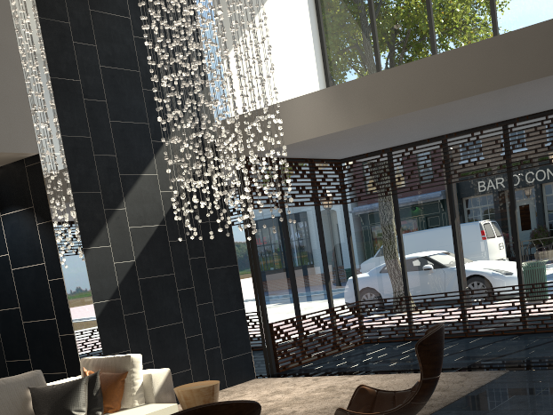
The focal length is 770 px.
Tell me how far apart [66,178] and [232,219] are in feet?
8.08

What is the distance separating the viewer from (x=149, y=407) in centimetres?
589

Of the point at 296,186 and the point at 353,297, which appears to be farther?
the point at 353,297

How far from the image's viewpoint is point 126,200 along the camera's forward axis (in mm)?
8553

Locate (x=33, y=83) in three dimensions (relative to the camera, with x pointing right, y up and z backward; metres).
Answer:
(-2.33, 1.14, -7.92)

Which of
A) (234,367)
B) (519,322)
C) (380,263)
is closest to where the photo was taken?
(234,367)

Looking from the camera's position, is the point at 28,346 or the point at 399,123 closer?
the point at 28,346

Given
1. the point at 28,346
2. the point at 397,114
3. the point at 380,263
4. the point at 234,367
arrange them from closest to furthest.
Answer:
1. the point at 28,346
2. the point at 397,114
3. the point at 234,367
4. the point at 380,263

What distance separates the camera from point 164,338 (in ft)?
28.2

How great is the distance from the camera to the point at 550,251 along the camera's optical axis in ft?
32.8

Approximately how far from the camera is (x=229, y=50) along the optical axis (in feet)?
34.0

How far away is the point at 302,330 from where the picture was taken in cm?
1048

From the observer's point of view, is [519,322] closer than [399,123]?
No

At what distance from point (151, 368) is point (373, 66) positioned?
221 inches

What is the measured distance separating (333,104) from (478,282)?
3.33 metres

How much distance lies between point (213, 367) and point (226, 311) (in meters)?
0.74

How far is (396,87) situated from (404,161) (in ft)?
8.79

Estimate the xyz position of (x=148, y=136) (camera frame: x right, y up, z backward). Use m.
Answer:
(-1.42, 0.75, -8.98)

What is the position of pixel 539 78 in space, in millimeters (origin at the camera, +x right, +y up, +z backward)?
(2536, 1211, -7765)

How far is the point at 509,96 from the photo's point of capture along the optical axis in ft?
28.0

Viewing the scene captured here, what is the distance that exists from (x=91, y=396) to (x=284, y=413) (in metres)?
1.93

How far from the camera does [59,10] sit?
834 centimetres

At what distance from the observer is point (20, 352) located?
27.1 ft
